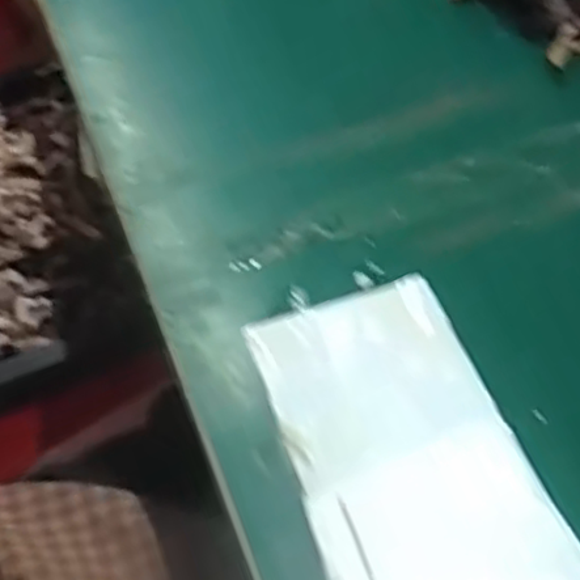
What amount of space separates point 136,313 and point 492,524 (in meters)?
0.34

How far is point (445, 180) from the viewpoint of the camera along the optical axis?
465 mm

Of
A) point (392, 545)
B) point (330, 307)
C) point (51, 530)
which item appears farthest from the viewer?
point (51, 530)

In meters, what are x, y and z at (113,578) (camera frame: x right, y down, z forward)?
(-0.095, 0.149, 0.456)

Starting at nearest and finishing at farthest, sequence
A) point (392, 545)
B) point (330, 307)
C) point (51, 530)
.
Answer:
point (392, 545) → point (330, 307) → point (51, 530)

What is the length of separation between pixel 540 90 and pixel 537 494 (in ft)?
0.86

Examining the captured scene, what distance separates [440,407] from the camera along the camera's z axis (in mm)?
384

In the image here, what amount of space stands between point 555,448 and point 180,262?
0.643 ft

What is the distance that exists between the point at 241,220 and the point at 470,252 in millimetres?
124

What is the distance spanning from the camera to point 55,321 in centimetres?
61.0

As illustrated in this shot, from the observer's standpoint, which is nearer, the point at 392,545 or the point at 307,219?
the point at 392,545

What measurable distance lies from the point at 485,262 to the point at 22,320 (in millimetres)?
337

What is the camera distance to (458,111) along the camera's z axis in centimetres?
49.3

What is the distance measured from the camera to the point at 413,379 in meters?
0.39

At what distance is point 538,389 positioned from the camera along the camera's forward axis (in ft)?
1.33

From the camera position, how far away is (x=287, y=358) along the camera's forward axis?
393mm

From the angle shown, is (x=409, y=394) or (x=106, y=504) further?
(x=106, y=504)

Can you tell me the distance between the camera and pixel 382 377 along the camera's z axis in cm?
39.0

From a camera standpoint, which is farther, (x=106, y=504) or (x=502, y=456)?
(x=106, y=504)

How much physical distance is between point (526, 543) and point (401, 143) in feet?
0.73

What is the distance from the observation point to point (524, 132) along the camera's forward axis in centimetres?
49.0

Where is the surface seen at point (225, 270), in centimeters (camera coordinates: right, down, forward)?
(-3.4, -1.2, 41.8)

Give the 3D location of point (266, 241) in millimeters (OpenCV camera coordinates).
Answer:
(-13, -27, 431)
